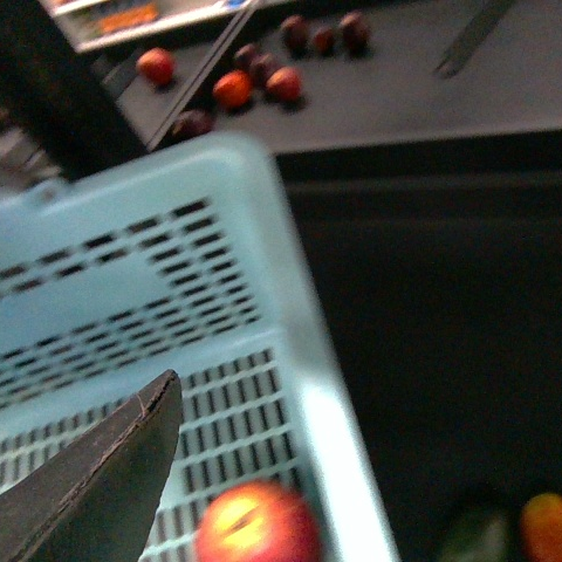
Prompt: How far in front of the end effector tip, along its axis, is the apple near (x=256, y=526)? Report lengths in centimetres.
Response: 8

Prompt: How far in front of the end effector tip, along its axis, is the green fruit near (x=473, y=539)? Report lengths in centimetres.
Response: 17

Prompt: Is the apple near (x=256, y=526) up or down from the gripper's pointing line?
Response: down

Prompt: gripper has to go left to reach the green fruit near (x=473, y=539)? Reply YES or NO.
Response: NO

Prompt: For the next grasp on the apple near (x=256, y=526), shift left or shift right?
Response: left

